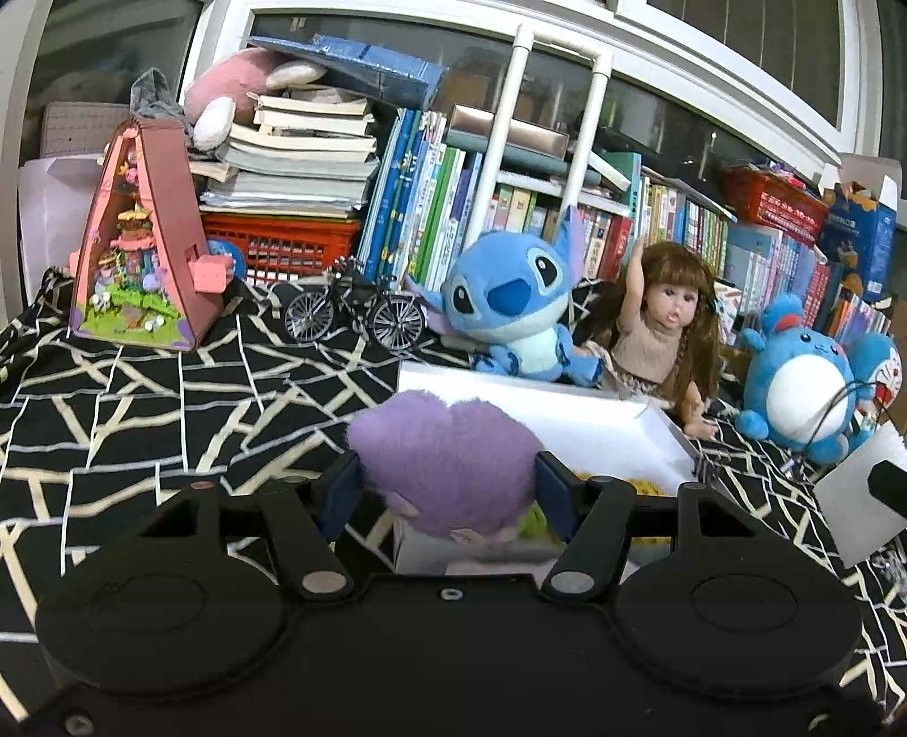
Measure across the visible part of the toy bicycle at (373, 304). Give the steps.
True size: about 15.8 cm
Edge pixels: (294, 298), (422, 309)
Size in pixels = sqrt((422 - 294)^2 + (309 - 298)^2) = 128 px
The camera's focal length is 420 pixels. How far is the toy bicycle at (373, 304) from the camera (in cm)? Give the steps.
Distance from the camera = focal length * true size / size in pixels = 420 * 15.8 / 128 = 51.8 cm
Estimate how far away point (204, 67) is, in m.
0.54
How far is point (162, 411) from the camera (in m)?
0.30
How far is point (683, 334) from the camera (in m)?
0.50
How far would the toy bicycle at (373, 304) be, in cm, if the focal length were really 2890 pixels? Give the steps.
Distance from the camera = focal length * true size / size in pixels = 2890 * 15.8 / 128 = 356.7 cm
